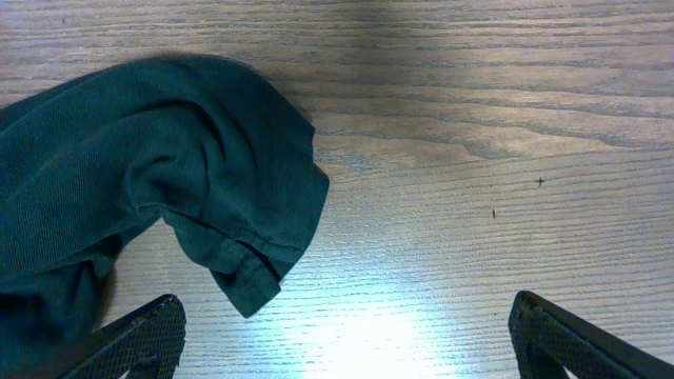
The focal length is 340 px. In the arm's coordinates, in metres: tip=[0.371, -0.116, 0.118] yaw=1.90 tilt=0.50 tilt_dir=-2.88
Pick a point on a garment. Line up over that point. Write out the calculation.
Garment: pixel (170, 138)
Spot straight below the gripper: (329, 250)
Offset right in the picture ≈ -0.091 m
Offset up in the picture ≈ 0.066 m
Picture right, in the arm's axes = (cos(yaw), sin(yaw)) = (cos(1.90), sin(1.90)) = (-0.323, 0.946)
Picture up, in the arm's axes = (-sin(yaw), cos(yaw)) = (-0.946, -0.323)
Move = offset right × picture right + offset up × picture up = -0.091 × (-0.323, 0.946) + 0.066 × (-0.946, -0.323) = (-0.033, -0.107) m
Target = tip + move = (0.371, -0.116) + (-0.033, -0.107) = (0.338, -0.223) m
Length of the move = √((-0.033)² + (-0.107)²) = 0.112 m
Lined up before the move (within 0.02 m)? 0.112 ≥ 0.02, so no
